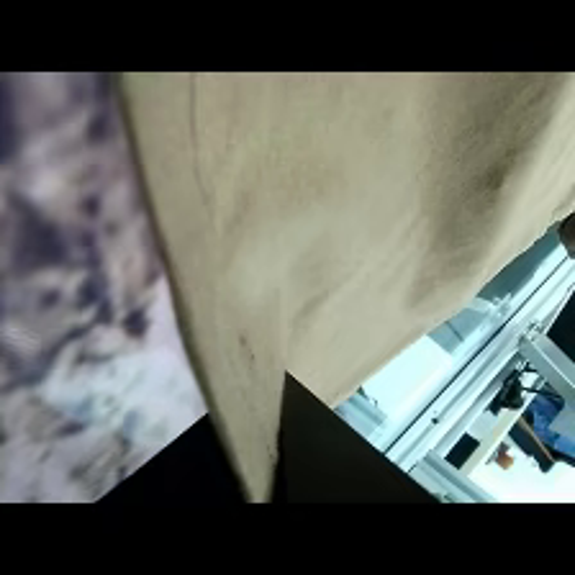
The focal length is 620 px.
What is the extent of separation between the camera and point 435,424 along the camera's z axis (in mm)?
494

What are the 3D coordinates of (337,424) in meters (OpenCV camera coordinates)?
(0.014, 0.027, 0.128)

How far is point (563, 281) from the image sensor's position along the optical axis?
559mm

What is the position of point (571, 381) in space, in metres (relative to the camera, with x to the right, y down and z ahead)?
(0.265, 0.074, 0.539)

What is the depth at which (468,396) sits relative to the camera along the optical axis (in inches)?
20.53

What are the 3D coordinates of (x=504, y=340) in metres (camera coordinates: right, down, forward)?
(0.203, 0.037, 0.530)

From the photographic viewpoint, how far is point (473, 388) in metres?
0.523

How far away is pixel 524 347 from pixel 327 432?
48.2 cm

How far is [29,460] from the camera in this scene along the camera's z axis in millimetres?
122

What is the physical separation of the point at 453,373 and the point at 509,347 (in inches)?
3.14

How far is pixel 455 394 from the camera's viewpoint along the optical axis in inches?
19.84

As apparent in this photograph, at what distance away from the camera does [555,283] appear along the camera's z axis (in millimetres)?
552

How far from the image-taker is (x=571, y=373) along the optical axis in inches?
21.17

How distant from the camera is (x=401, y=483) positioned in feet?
0.342
